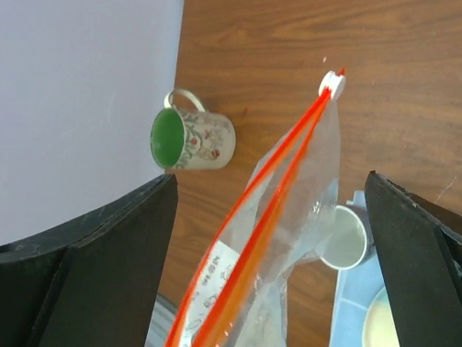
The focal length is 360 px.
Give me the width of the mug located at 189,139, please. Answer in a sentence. The breadth of the mug located at 189,139 is about 140 millimeters.
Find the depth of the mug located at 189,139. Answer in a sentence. The distance between the lens and the mug located at 189,139 is 568 millimeters.
